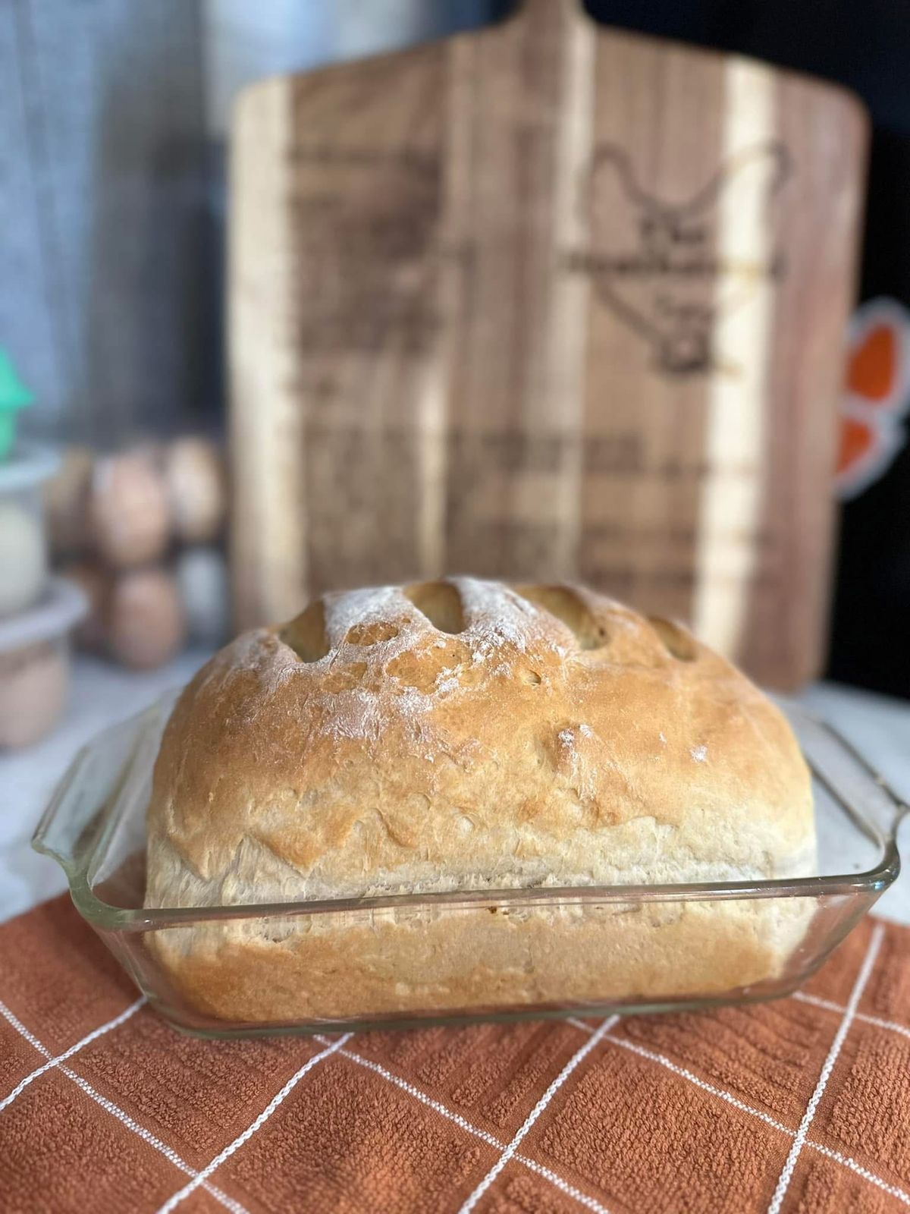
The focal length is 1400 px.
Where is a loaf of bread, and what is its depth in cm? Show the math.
Position in the image: (472, 806)
Opposite edges: (152, 821), (807, 797)
Apparent span = sqrt((807 - 152)^2 + (821 - 797)^2) = 655 px
Real span: about 20.5 cm
Depth = focal length * real span / apparent span = 1400 * 20.5 / 655 = 43.8 cm
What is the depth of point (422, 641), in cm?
45.4
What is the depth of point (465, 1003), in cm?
44.1
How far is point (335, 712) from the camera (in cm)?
43.8
